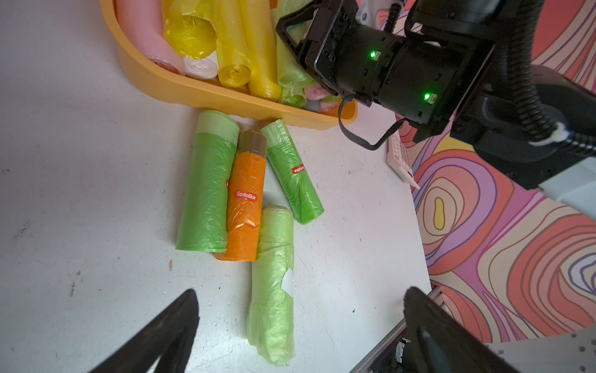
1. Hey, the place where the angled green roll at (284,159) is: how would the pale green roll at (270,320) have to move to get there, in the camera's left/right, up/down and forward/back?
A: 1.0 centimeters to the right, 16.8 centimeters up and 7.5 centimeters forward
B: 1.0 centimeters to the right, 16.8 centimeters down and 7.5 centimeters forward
A
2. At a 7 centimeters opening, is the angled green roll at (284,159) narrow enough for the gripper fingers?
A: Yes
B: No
A
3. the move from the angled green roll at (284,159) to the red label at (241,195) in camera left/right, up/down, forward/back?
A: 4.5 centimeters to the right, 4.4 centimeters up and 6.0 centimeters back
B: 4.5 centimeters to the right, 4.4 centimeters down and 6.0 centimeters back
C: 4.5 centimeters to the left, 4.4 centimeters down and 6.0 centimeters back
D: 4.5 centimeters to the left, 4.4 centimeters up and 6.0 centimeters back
C
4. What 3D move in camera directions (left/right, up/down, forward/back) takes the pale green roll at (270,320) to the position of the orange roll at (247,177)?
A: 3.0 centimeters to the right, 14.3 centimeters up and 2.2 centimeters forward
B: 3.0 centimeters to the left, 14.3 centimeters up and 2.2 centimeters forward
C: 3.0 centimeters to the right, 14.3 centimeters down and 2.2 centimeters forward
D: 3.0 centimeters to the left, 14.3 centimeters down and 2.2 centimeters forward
B
